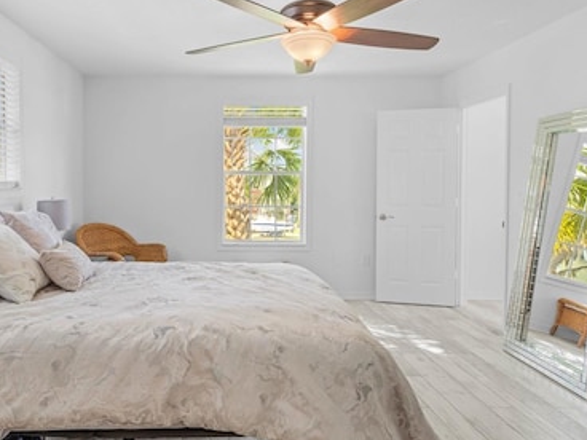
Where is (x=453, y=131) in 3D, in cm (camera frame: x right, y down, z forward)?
(166, -95, 555)

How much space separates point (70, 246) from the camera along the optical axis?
2.85 meters

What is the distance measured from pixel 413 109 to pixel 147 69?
2.99m

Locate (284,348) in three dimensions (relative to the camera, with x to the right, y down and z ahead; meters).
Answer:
(-0.04, 0.48, 1.89)

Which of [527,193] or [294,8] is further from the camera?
[527,193]

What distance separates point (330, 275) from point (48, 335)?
425 cm

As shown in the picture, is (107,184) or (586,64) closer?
(586,64)

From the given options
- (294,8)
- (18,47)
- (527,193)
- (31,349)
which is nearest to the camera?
(31,349)

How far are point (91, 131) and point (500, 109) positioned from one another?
470cm

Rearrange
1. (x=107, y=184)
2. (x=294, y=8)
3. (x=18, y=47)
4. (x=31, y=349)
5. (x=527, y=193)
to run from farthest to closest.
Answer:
(x=107, y=184), (x=527, y=193), (x=18, y=47), (x=294, y=8), (x=31, y=349)

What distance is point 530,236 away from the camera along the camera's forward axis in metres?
4.17

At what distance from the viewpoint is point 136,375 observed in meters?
1.77

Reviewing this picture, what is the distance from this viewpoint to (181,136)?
5.48 metres

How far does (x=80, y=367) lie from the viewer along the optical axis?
175 cm

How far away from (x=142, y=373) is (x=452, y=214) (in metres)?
4.48

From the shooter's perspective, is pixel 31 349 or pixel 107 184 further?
pixel 107 184

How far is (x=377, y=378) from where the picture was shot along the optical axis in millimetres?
1920

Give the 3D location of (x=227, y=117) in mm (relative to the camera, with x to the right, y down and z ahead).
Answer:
(-773, -1182, 5564)

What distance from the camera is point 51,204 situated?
12.4 ft

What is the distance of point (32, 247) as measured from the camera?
258 centimetres

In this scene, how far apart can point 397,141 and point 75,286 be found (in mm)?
4083

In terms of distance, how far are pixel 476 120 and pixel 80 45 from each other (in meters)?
4.37

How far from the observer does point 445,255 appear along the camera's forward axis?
5.63m
